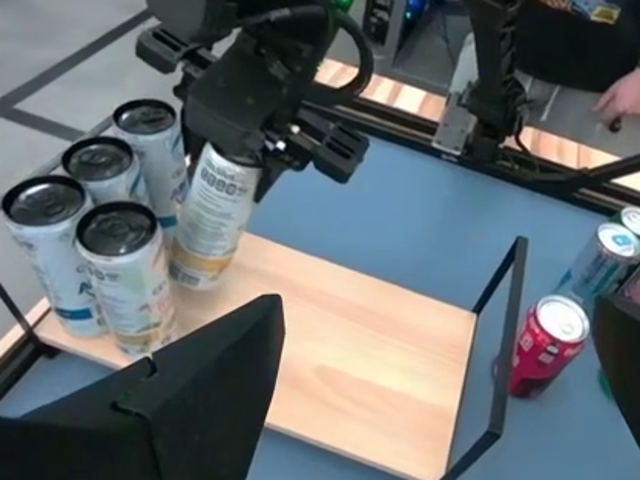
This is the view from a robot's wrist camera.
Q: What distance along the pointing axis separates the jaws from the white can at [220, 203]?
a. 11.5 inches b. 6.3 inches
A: a
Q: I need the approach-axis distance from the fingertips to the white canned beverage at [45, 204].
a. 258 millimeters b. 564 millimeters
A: a
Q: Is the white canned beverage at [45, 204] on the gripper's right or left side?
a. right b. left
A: b
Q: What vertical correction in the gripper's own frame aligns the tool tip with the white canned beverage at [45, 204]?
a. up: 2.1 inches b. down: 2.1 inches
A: b
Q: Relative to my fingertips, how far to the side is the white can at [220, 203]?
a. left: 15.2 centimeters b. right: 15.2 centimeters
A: a
